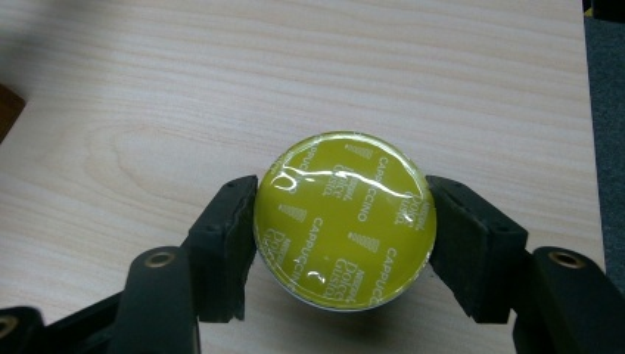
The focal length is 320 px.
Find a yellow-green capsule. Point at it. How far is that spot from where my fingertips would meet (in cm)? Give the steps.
Where the fingertips would meet: pixel (337, 195), depth ≈ 11.2 cm
Yellow-green capsule: pixel (342, 221), depth ≈ 8.5 cm
Forward = object depth − fingertip depth = 8.5 − 11.2 = -2.7 cm
Right of the fingertips ≈ -0.1 cm
Down from the fingertips ≈ 0.6 cm
Total distance = √(forward² + right² + down²) = √((-2.7)² + (-0.1)² + 0.6²) = 2.8 cm
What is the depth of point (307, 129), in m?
0.15
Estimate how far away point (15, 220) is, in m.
0.14
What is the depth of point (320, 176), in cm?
8.9
